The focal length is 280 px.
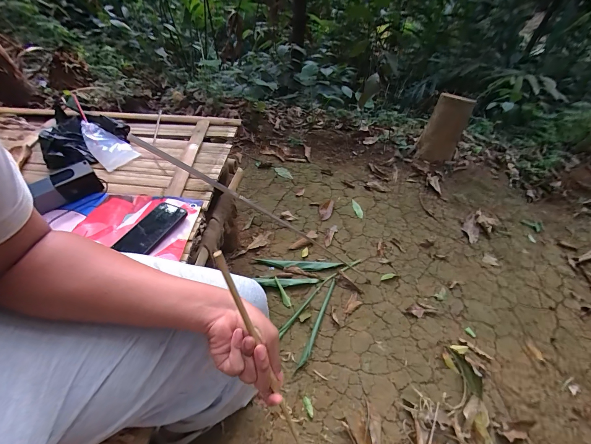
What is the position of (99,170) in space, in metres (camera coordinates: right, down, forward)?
(-0.500, -0.130, 0.721)

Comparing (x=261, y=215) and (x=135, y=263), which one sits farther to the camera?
(x=261, y=215)

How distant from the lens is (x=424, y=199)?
1.411m

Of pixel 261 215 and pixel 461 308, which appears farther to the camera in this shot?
pixel 261 215

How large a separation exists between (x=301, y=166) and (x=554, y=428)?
1348 mm

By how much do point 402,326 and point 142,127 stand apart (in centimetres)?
106.1

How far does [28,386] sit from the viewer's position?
29.4cm

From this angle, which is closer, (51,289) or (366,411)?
(51,289)

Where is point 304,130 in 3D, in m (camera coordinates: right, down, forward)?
(0.057, -0.558, 1.732)

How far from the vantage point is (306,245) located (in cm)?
118.3

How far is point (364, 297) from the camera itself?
3.401ft

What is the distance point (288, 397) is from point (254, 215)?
28.32 inches

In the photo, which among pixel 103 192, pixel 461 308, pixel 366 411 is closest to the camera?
pixel 103 192

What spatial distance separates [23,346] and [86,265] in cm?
10.0

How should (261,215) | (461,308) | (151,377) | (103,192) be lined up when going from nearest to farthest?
(151,377), (103,192), (461,308), (261,215)

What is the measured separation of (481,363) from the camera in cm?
91.5

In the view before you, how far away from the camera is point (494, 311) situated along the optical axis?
103.4cm

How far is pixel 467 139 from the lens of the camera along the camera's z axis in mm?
1772

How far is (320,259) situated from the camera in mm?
1134

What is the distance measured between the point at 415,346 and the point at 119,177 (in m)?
1.017

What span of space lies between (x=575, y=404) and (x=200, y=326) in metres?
1.171

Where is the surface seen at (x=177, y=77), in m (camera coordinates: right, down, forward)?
(-0.932, -1.139, 2.230)

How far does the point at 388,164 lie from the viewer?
157.2 centimetres
